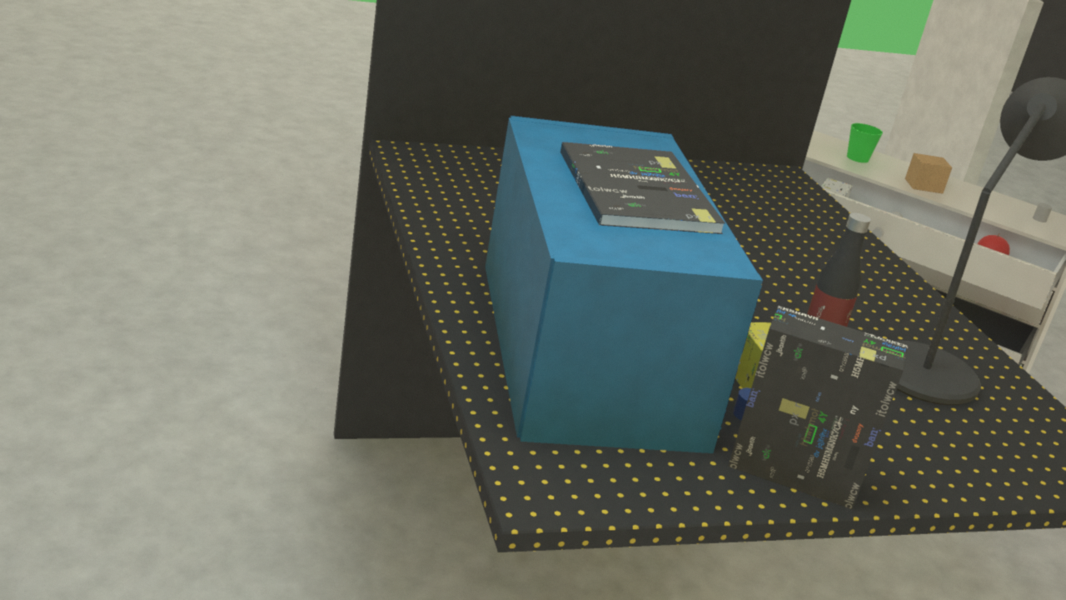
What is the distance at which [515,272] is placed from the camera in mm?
1543

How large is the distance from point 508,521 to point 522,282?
0.333m

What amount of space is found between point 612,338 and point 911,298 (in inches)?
32.77

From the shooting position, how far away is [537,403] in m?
1.396

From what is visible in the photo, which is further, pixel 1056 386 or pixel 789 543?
pixel 1056 386

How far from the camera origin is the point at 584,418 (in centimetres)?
141.5

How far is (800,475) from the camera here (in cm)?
141.3

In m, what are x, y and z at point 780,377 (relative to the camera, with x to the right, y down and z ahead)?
(0.294, 0.091, 1.371)

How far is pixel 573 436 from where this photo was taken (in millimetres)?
1426

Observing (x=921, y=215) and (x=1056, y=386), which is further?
(x=1056, y=386)

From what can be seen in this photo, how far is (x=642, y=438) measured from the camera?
4.728ft

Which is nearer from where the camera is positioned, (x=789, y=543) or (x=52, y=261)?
(x=789, y=543)

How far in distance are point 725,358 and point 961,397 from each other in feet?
1.568

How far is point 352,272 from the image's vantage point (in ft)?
7.736

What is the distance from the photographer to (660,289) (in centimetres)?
133.9

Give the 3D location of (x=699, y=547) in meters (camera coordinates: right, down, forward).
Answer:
(0.349, 0.518, 2.426)

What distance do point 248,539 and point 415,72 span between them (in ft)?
3.115
